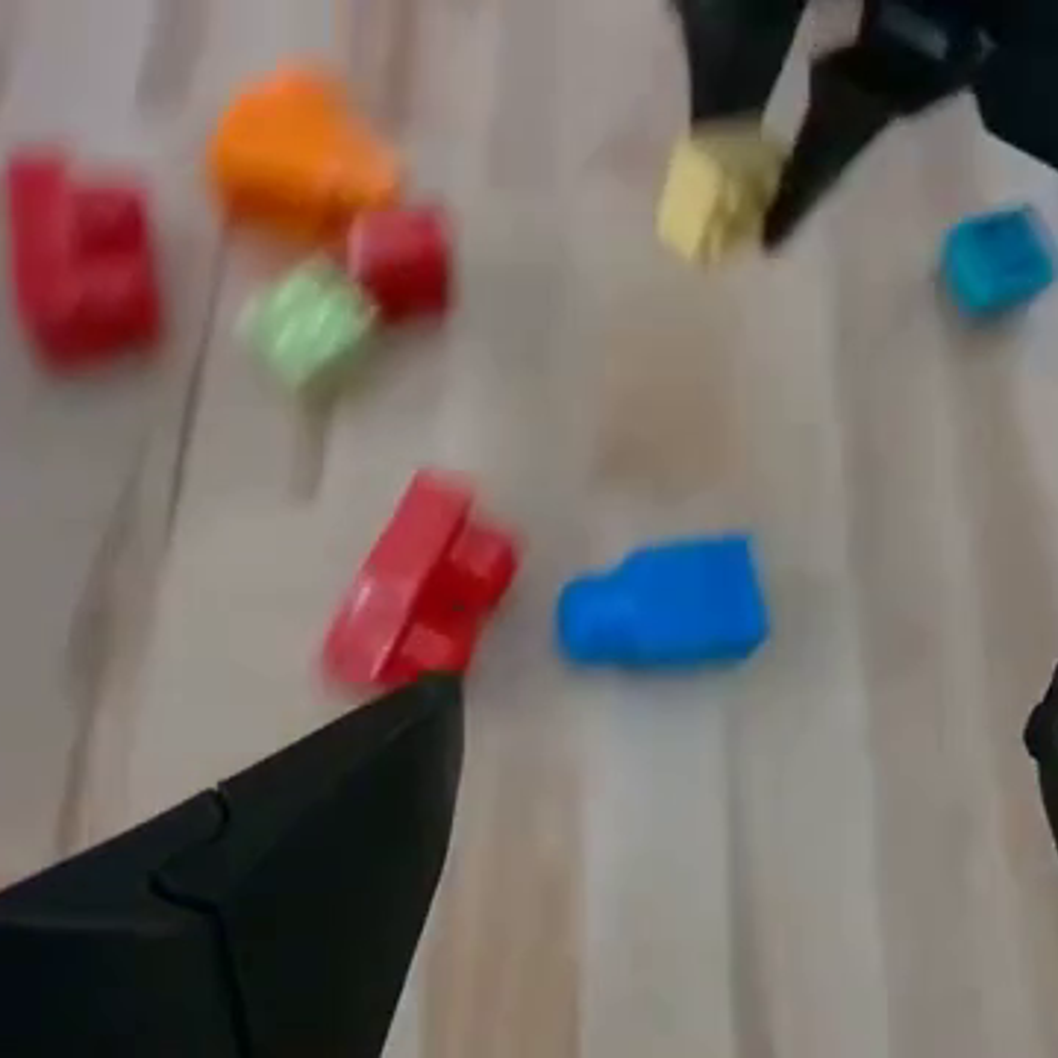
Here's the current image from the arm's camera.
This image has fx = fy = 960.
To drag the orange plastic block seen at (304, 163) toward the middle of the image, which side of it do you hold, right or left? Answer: right
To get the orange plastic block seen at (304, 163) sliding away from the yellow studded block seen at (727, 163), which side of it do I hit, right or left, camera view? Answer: right
